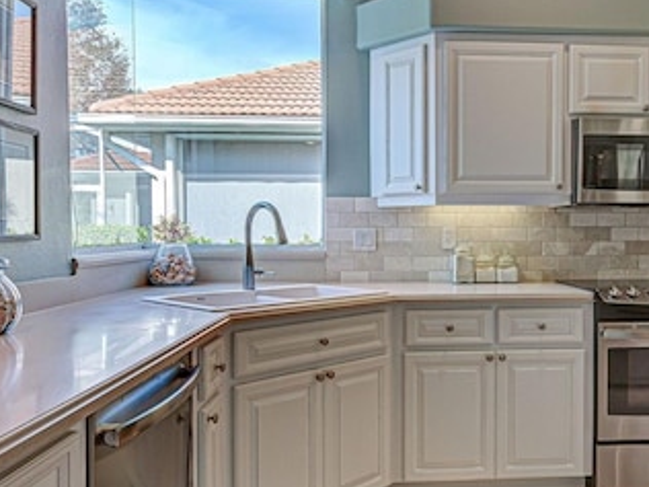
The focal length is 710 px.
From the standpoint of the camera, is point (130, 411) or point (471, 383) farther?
point (471, 383)

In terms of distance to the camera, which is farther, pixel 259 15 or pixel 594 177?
pixel 259 15

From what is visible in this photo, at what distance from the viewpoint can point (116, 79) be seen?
334cm

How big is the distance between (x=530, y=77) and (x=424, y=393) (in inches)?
59.7

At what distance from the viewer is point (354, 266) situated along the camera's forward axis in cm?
364

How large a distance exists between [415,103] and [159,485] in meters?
2.06

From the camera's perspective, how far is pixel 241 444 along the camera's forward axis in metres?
2.48

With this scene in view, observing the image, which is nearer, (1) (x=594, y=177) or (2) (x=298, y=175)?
(1) (x=594, y=177)

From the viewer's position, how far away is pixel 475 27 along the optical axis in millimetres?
3119

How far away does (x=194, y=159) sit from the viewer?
12.0 ft

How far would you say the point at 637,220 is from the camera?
11.4ft

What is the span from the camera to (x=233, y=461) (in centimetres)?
247

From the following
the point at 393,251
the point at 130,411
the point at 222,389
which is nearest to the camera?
the point at 130,411

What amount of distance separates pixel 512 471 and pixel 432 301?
84 cm

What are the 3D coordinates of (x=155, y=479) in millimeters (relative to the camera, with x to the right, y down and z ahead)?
(-398, 570, 1790)

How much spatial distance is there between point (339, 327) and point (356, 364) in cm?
18

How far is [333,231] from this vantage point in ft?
12.0

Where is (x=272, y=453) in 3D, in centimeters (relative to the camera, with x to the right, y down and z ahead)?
(-18, 74, 256)

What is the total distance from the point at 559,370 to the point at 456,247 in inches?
33.4

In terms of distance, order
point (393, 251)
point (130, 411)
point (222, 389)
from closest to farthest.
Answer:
point (130, 411), point (222, 389), point (393, 251)

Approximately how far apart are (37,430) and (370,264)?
257 centimetres

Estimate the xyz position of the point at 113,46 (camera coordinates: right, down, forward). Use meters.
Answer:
(-0.91, -0.87, 3.34)

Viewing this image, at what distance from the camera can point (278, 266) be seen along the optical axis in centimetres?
363
